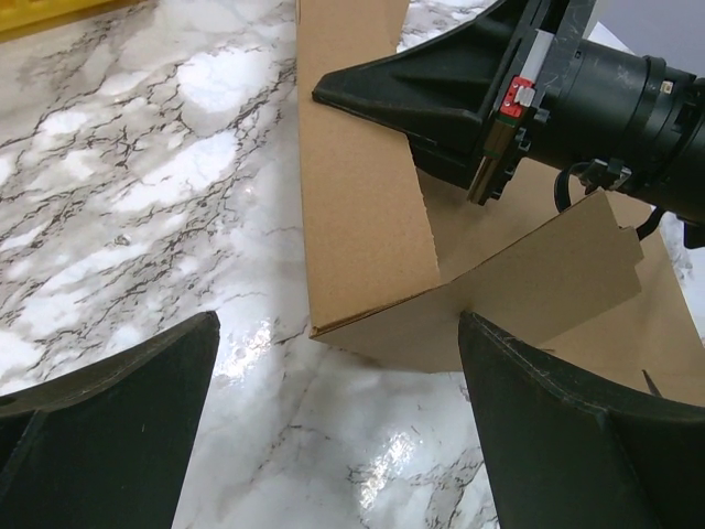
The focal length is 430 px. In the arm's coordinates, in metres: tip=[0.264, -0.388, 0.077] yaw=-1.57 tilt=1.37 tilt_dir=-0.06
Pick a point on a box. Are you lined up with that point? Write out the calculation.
Box: at (402, 256)
Spot straight below the gripper: (329, 333)
Gap right in the picture: about 0.025 m
Gap up in the picture: about 0.029 m
Picture right, in the arm's axes = (cos(yaw), sin(yaw)) = (cos(-1.57), sin(-1.57)) = (0.001, -1.000)
Picture up, in the arm's axes = (-sin(yaw), cos(yaw)) = (1.000, 0.001)
Move = gap right * picture right + gap up * picture up = 0.025 * (0.001, -1.000) + 0.029 * (1.000, 0.001) = (0.029, -0.025) m
New position = tip + move = (0.264, -0.388) + (0.029, -0.025) = (0.293, -0.413) m
Distance to move = sqrt(0.029^2 + (-0.025)^2) = 0.038 m
Lined up (within 0.02 m)? 0.038 >= 0.02, so no
